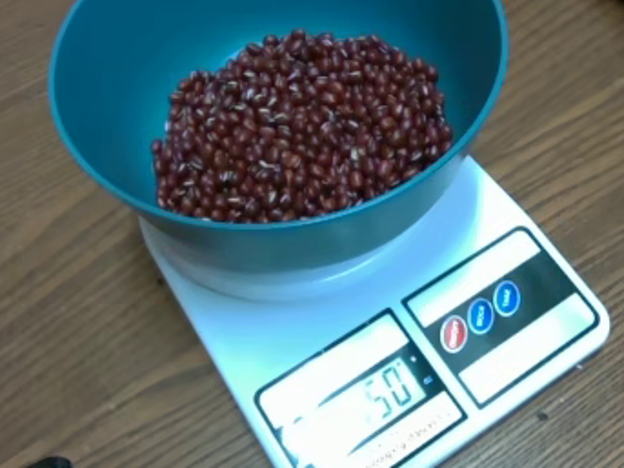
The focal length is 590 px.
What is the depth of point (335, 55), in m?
0.279
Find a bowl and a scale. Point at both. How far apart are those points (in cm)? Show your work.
Bowl: pixel (171, 10), depth: about 26.1 cm
Scale: pixel (381, 352), depth: about 24.6 cm
Gap in the image plane: about 17.7 cm
Depth gap = 26.1 - 24.6 = 1.5 cm
Straight-line distance = sqrt(gap in the image plane^2 + depth gap^2) = sqrt(17.7^2 + 1.5^2) = 17.8 cm
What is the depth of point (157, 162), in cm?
25.5
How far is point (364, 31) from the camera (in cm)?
28.4
